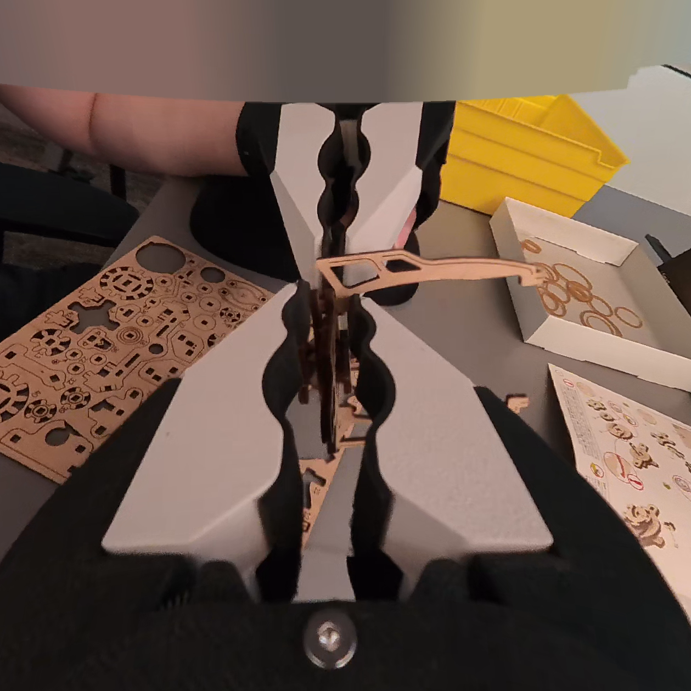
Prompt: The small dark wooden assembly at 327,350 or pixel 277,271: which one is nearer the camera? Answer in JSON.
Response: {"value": "small dark wooden assembly at 327,350"}

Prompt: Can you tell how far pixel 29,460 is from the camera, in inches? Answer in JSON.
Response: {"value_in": 7.5}

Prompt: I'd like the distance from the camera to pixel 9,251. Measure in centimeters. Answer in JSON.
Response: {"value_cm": 109.1}

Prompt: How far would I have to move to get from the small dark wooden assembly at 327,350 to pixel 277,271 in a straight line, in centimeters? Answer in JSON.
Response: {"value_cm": 19.3}

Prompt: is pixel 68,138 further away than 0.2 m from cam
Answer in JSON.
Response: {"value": true}

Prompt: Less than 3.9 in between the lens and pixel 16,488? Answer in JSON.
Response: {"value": false}

